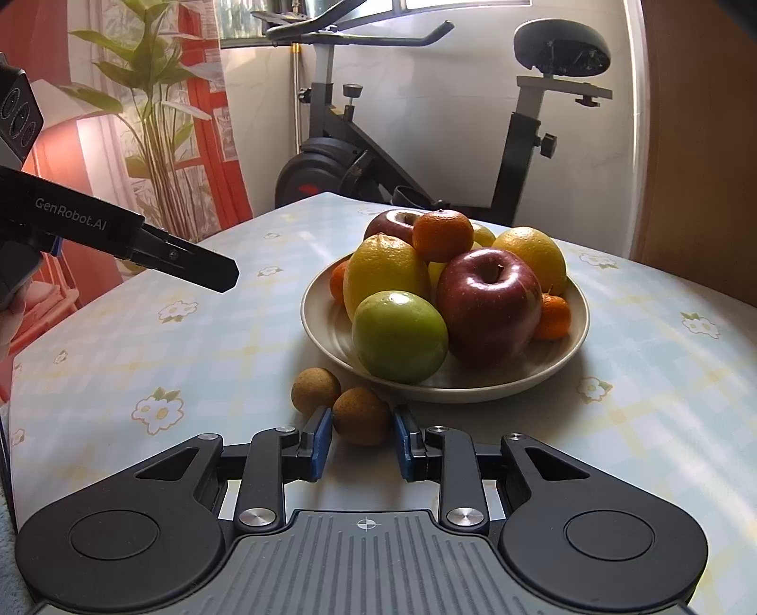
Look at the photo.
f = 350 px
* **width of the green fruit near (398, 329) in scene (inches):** 1.8
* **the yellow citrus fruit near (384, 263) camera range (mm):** 197
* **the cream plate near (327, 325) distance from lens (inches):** 9.5
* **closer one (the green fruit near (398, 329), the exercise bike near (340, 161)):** green fruit
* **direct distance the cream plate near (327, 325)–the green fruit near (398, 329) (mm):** 91
